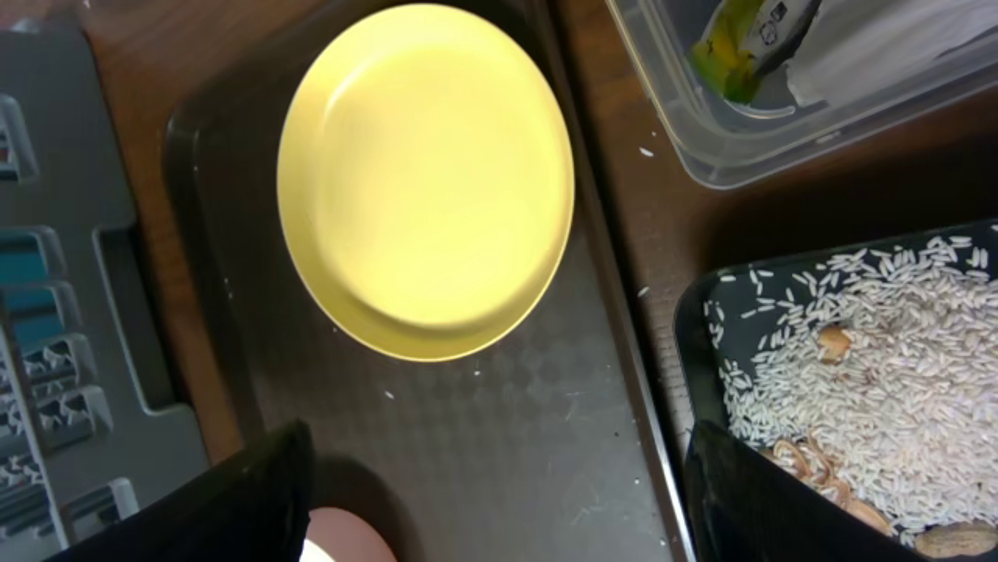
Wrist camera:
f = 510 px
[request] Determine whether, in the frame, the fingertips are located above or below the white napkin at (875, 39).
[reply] The fingertips appear below the white napkin at (875, 39) in the frame.
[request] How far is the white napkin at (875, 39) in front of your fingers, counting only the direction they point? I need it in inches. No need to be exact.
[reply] About 4 in.
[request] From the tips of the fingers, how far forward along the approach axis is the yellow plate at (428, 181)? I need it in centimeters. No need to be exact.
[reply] Close to 21 cm.
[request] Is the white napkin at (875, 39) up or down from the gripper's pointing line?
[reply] It's up in the gripper's frame.
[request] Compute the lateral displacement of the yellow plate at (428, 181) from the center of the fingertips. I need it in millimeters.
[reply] 38 mm left or so.
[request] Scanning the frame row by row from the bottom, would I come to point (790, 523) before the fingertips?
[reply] Yes.
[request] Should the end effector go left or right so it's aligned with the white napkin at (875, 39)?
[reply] Right, that's it.
